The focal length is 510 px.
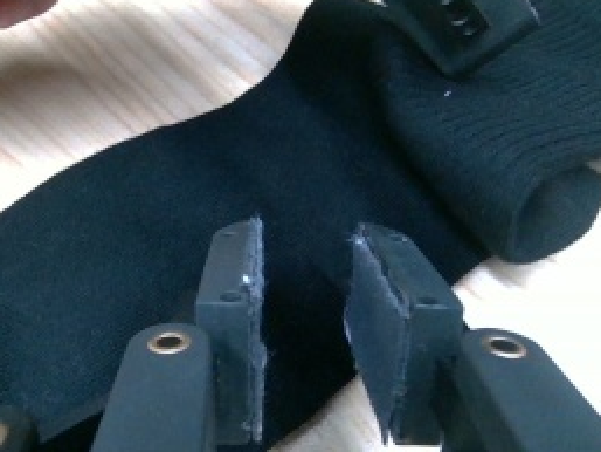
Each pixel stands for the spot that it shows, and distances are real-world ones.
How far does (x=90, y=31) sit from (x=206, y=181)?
9.2 cm

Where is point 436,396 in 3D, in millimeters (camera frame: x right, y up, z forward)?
(19, -24, 73)

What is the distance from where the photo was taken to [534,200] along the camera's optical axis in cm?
12.6

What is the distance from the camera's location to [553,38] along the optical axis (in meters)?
0.162

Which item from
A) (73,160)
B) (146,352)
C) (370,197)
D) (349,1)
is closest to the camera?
(146,352)

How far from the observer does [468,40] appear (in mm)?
129

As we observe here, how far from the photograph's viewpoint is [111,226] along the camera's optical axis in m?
0.114

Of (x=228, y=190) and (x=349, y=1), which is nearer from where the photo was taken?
(x=228, y=190)

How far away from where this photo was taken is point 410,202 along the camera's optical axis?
118 millimetres

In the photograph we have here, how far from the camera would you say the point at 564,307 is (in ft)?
0.380

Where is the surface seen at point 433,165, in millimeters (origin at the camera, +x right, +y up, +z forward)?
(30, 14, 119)

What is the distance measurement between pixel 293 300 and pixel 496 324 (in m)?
0.046

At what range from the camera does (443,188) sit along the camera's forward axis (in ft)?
0.382

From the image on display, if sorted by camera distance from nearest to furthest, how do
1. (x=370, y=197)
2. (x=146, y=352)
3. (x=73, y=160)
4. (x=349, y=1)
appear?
1. (x=146, y=352)
2. (x=370, y=197)
3. (x=73, y=160)
4. (x=349, y=1)

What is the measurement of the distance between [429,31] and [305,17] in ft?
0.162

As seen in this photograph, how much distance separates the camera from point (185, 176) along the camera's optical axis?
0.400 ft

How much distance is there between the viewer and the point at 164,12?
17.9 cm

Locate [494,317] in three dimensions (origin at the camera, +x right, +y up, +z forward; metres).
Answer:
(0.043, -0.020, 0.114)

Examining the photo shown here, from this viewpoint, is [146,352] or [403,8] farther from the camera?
[403,8]

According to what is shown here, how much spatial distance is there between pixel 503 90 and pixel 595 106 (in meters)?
0.022

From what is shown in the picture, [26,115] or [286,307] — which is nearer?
[286,307]
